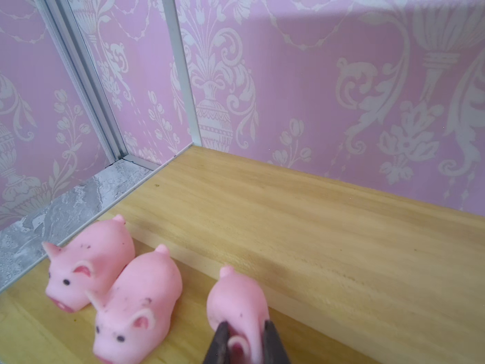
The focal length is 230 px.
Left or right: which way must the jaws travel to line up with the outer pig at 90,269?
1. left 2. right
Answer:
1.
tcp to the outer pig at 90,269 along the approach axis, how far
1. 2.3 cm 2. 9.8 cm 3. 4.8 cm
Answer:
1.
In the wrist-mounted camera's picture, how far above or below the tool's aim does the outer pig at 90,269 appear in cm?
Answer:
1.2 cm up
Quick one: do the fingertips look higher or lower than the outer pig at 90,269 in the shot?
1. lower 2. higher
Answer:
1.
